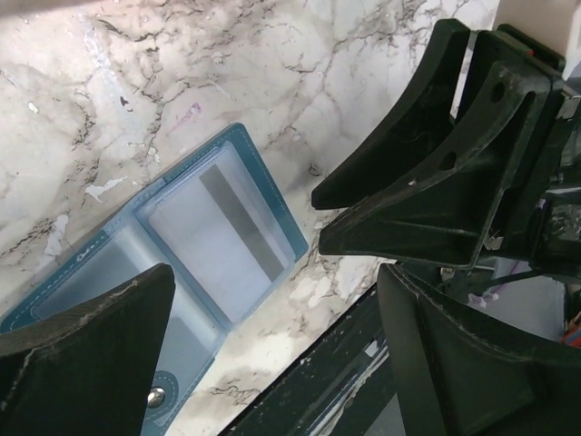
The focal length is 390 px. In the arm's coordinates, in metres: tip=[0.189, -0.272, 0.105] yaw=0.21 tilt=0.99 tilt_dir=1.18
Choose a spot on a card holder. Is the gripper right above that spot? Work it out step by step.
Card holder: pixel (208, 222)
Going straight down, the gripper lands at: (180, 244)
Error right in the picture ≈ 0.017 m
Error up in the picture ≈ 0.011 m
Picture right, in the arm's axes = (cos(yaw), sin(yaw)) = (cos(0.21), sin(0.21)) = (0.978, 0.208)
Picture up, in the arm's axes = (-sin(yaw), cos(yaw)) = (-0.208, 0.978)
Move = error right × picture right + error up × picture up = 0.017 × (0.978, 0.208) + 0.011 × (-0.208, 0.978) = (0.014, 0.014) m
Goal = tip + move = (0.189, -0.272) + (0.014, 0.014) = (0.203, -0.258) m
Distance to move = √(0.014² + 0.014²) = 0.01980 m
Lined up (within 0.02 m)? 0.01980 < 0.02, so yes
